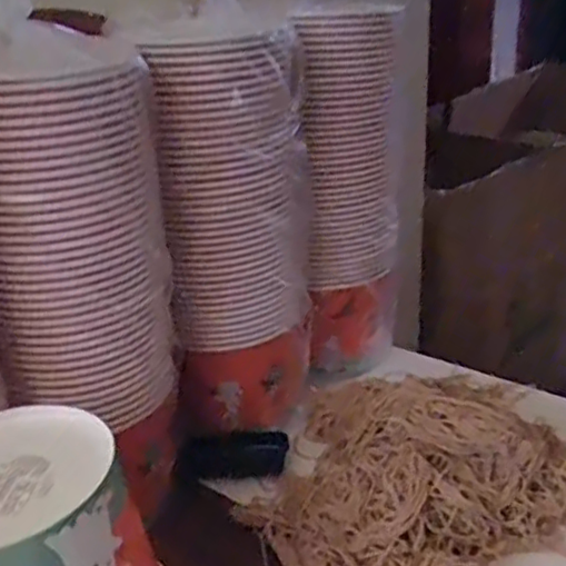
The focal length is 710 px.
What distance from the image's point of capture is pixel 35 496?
40.0 centimetres

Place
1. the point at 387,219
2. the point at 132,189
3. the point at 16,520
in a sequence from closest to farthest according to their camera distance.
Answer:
the point at 16,520 → the point at 132,189 → the point at 387,219

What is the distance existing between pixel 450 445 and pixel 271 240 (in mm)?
245

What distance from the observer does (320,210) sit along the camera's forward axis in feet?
2.566

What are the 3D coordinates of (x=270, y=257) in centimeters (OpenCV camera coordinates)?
(-1.2, -2.4, 66.1)

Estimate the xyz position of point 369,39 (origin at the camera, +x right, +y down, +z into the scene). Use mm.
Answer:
(93, -262, 756)

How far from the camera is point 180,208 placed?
0.631 metres

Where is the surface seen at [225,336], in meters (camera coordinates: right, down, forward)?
(-0.058, 0.053, 0.706)

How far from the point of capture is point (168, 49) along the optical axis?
57.2 cm

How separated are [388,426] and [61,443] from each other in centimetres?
33.2

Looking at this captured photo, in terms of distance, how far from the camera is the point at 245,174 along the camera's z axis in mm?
614

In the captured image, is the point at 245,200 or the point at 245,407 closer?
the point at 245,200

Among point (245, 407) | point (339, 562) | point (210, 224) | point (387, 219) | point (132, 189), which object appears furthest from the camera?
point (387, 219)

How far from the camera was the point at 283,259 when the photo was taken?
665mm

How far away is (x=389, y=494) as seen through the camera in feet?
1.938

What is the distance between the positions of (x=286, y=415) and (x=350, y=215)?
0.232 metres

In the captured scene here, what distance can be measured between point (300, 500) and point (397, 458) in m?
0.094

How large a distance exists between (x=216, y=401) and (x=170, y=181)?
0.239 meters

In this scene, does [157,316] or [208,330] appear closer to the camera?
[157,316]

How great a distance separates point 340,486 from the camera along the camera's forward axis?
63.3cm

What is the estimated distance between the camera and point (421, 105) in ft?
3.203

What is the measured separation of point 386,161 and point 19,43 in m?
0.455
